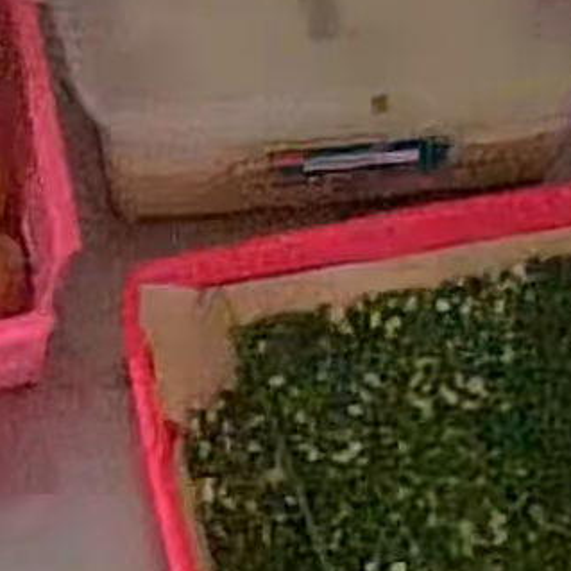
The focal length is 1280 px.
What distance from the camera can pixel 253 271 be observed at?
2.248ft

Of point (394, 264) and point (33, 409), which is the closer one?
point (33, 409)

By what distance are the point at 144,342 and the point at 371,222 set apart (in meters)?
0.15

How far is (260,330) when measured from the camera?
2.219 feet

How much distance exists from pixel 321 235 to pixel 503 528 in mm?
181

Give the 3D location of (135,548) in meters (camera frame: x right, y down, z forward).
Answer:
(-0.073, 0.127, 0.621)

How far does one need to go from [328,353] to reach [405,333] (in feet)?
0.14

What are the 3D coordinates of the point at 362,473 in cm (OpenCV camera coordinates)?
(3.8, 9.5, 65.3)

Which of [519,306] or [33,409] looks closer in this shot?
[33,409]

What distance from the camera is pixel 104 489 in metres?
0.63

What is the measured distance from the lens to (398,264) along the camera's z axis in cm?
70.2

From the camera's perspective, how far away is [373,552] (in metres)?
0.63

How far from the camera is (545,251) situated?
71.6cm

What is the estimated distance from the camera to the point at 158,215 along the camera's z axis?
67.0 centimetres

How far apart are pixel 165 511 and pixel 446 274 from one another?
0.20 metres

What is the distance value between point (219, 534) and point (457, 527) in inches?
4.68

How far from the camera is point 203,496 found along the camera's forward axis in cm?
63.2

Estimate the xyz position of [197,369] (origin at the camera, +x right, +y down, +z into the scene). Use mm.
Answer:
(-45, 43, 655)

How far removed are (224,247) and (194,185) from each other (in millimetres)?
37

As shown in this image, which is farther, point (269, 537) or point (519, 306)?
point (519, 306)

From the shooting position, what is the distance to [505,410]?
676 millimetres
